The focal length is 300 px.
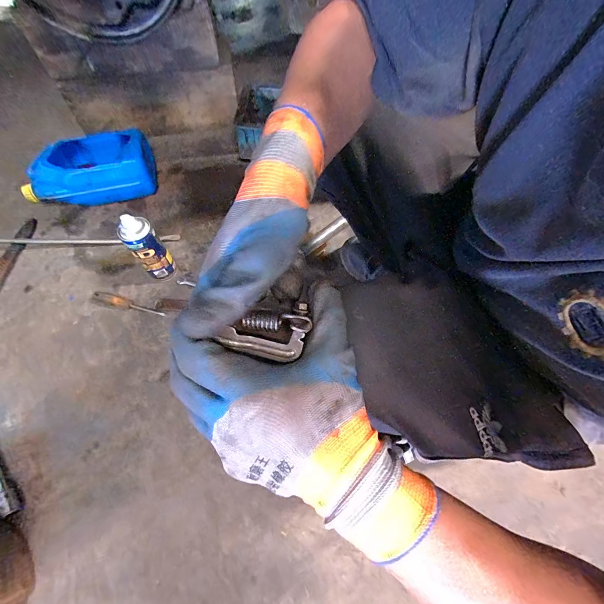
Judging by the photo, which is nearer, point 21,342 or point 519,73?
point 519,73

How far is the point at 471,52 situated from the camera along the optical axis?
230 mm

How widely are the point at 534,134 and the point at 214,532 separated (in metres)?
0.650

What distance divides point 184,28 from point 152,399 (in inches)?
34.79

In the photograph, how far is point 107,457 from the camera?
54.2 centimetres

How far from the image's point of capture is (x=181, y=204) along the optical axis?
0.856m

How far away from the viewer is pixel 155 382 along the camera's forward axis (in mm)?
607

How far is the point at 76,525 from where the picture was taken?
491mm

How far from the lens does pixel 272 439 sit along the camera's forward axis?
0.573 ft

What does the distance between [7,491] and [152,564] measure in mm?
276

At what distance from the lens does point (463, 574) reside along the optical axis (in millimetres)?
162

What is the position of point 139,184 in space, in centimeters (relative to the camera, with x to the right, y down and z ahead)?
(-44.5, -32.3, 81.3)

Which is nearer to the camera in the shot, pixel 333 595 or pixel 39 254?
pixel 333 595

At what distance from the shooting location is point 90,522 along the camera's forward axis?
49.5cm

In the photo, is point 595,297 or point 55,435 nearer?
point 595,297

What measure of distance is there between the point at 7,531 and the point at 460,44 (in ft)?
2.803

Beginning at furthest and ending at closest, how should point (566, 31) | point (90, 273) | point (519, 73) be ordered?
point (90, 273), point (519, 73), point (566, 31)

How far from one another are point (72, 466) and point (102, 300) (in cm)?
33.0

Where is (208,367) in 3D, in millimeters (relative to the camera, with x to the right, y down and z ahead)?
(-55, 38, 175)

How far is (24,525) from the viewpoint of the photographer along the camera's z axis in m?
0.488

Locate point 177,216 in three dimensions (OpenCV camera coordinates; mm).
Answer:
(-348, -238, 828)

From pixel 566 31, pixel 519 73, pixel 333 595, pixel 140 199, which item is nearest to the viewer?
pixel 566 31

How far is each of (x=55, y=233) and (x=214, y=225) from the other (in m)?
0.404
